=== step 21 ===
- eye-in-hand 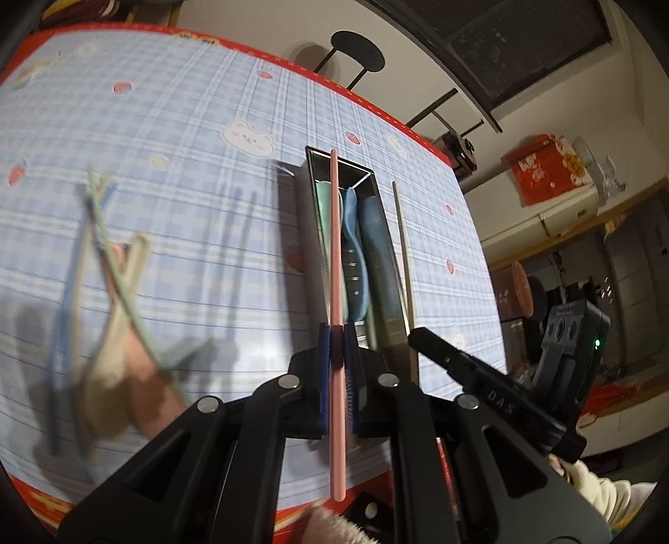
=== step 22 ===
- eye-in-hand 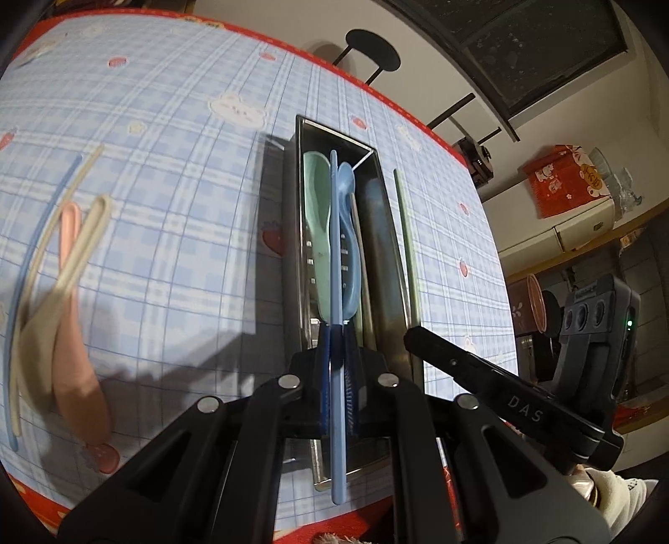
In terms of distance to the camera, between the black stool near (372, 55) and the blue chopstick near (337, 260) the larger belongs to the black stool.
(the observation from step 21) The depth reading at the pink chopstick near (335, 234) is 15.8 cm.
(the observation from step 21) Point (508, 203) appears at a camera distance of 148.6 cm.
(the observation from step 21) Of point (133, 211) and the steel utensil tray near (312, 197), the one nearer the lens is point (133, 211).
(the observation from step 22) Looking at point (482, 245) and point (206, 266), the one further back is point (482, 245).
